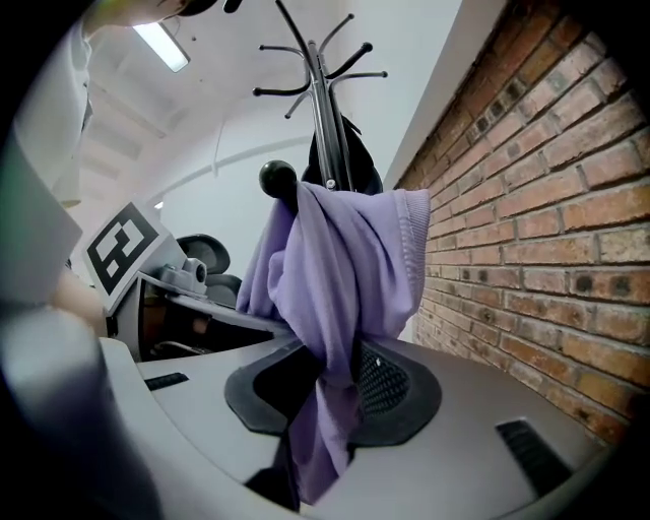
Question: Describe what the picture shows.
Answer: A purple garment hangs from a dark coat stand above a pale surface, with a brick wall on the right and a black-and-white square marker on the left.

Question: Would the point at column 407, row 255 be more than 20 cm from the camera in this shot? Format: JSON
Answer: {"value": false}

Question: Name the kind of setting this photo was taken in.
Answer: an indoor room, likely an office

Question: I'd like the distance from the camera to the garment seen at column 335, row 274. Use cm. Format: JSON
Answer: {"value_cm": 9.4}

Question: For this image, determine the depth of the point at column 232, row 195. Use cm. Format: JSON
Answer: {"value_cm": 123.5}

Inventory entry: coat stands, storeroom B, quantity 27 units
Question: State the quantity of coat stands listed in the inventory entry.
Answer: The entry lists 27 units.

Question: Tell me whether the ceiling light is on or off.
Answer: on

